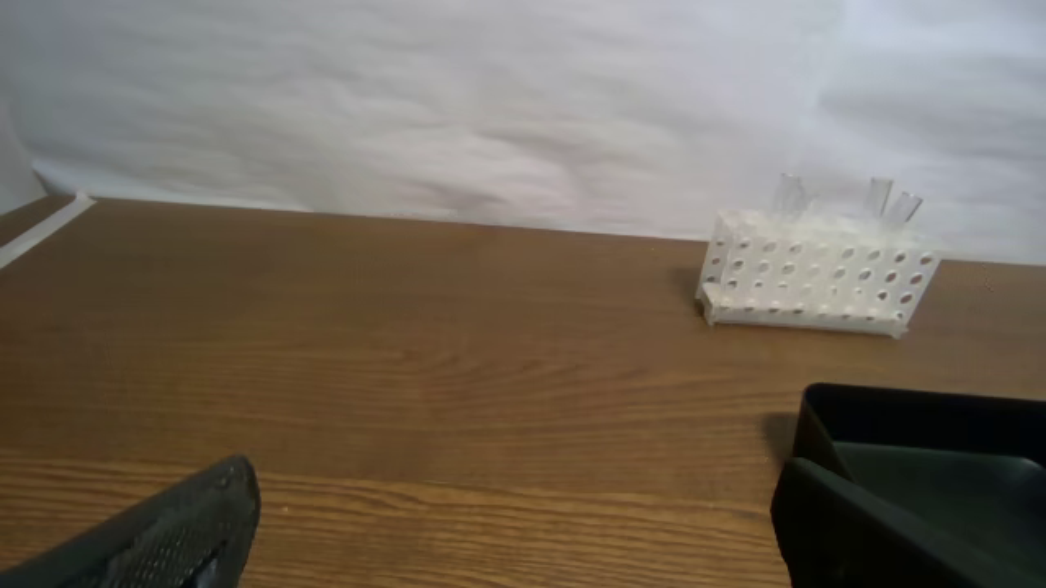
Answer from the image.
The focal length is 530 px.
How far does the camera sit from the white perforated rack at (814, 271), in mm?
roughly 451 millimetres
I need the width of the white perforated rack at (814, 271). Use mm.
roughly 97 millimetres
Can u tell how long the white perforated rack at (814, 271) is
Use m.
roughly 0.19 metres
